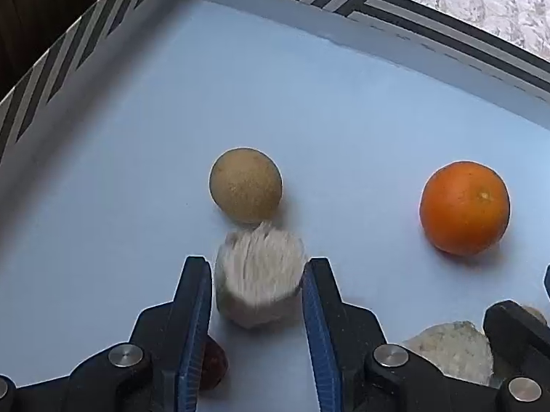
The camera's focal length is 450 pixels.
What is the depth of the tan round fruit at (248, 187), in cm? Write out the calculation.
Physical span: about 2.4 cm
Endpoints: (209, 187), (282, 187)
Apparent span = 282 - 209 = 73 px
Depth = focal length * physical span / apparent span = 450 * 2.4 / 73 = 14.8 cm
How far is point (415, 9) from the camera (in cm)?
18.1
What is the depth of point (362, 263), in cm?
15.2
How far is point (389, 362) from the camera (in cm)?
7.6
